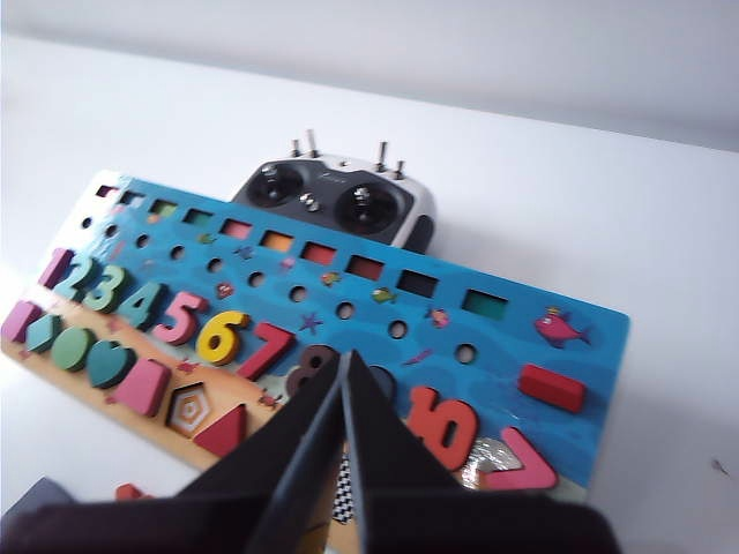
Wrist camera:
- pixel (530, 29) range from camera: 49.5 centimeters
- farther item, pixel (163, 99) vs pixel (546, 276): pixel (163, 99)
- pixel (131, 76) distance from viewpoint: 73.1 centimeters
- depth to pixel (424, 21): 54.0 centimeters
